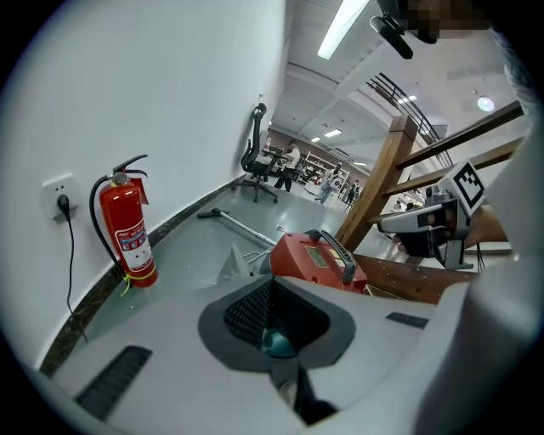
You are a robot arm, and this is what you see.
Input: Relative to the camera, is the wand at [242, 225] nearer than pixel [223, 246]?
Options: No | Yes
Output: No
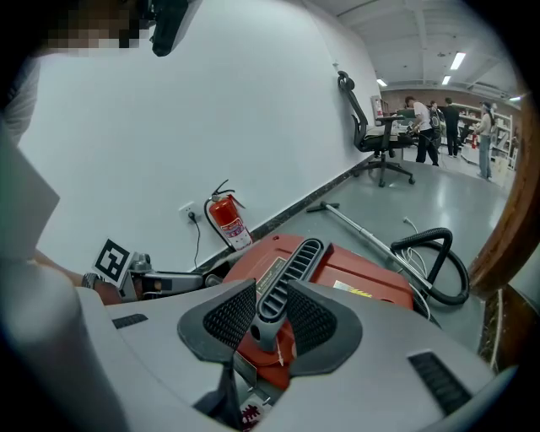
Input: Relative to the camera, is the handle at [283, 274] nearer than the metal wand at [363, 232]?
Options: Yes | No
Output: Yes
